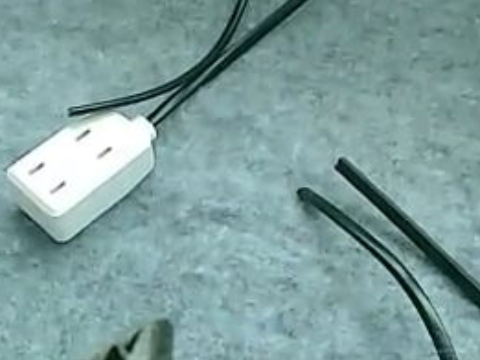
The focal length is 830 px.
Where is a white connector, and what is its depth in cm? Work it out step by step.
Location: (96, 158)
Endpoints: (26, 212), (148, 121)
Size in the image = √((148 - 26)² + (212 - 121)²) = 152 px
Real size ≈ 5.6 cm
Depth = focal length · real size / size in the image = 830 · 5.6 / 152 = 30.6 cm
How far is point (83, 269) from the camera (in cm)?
29.8
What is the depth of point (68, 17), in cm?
36.6
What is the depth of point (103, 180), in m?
0.30
